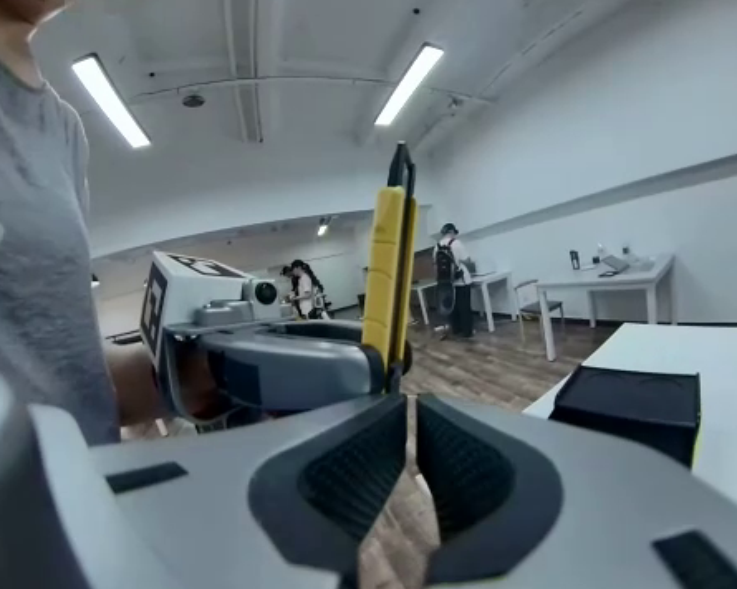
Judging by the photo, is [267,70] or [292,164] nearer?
[267,70]

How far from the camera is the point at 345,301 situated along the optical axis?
5.732 meters

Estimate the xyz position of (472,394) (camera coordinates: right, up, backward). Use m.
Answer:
(0.818, -0.826, -1.859)

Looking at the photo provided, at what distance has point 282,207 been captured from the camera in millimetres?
3283

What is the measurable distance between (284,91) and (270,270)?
3.544m

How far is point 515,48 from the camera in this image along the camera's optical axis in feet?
5.294

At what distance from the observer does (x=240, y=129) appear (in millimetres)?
2889

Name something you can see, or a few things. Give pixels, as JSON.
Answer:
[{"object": "knife", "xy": [391, 263]}]

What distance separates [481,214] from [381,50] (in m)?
2.438

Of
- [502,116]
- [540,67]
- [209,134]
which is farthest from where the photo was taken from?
[209,134]

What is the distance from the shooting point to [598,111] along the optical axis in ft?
4.513

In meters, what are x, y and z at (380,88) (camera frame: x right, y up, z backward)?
(0.063, 2.443, -2.436)

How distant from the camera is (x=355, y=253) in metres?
5.682

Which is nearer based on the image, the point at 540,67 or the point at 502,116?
the point at 540,67

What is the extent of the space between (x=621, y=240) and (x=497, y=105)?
2200mm

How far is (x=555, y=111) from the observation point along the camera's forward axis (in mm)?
1763

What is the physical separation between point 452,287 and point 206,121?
12.748 feet

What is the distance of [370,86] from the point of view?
2409 mm
